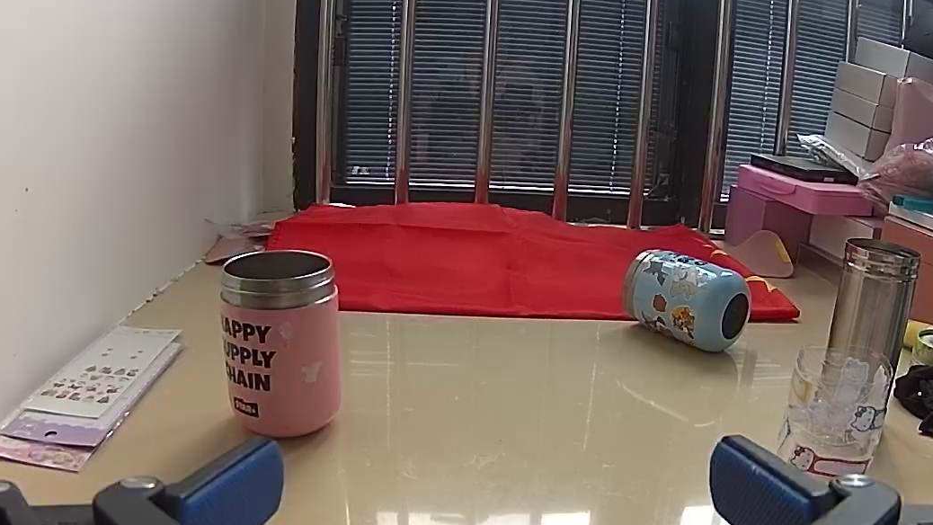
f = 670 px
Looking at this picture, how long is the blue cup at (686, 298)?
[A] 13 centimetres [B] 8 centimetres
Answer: [A]
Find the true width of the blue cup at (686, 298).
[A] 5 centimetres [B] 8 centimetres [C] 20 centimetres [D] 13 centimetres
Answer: [B]
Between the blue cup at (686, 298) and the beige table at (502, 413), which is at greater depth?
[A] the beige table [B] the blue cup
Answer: [B]
